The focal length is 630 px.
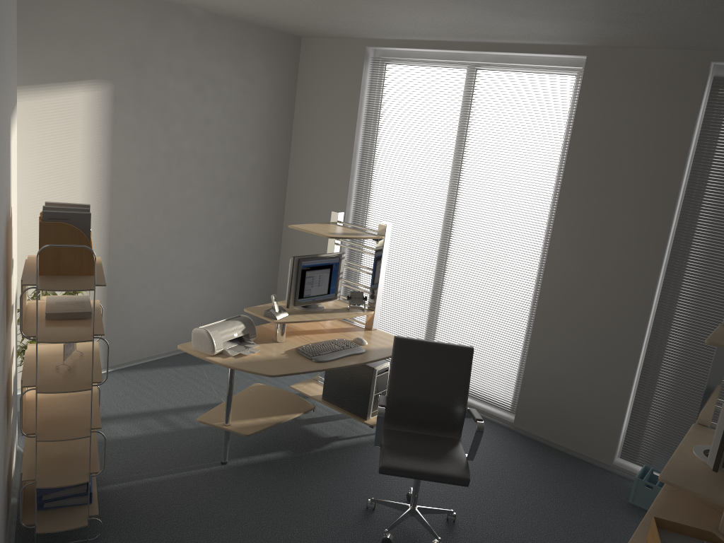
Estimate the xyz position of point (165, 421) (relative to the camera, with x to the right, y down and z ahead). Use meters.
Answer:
(-1.42, 1.09, 4.54)

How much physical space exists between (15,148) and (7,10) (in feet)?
2.79

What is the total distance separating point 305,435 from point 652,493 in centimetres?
241

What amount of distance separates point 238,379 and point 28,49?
294 centimetres

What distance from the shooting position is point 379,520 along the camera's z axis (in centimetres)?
373

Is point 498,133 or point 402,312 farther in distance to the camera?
point 402,312

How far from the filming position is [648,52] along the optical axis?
4.22 meters

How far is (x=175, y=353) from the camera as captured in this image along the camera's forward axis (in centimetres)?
574

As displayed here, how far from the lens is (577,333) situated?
4.72m

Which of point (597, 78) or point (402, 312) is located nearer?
point (597, 78)

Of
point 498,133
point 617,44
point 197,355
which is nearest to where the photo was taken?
point 197,355

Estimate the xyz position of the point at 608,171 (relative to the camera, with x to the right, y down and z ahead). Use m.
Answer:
(1.75, -0.71, 4.46)

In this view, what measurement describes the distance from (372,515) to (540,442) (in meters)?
1.81

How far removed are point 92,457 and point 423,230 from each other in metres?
3.36

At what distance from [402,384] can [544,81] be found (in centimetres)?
269

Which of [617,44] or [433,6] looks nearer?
[433,6]

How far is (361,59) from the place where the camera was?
5657 mm

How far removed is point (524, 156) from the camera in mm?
5020

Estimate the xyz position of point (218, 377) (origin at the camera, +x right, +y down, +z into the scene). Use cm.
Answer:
(-123, 91, 538)

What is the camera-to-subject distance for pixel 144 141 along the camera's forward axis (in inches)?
197

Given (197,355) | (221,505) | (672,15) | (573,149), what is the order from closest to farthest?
(672,15)
(221,505)
(197,355)
(573,149)

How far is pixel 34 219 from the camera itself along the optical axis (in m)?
4.47

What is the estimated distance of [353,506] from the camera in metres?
3.83
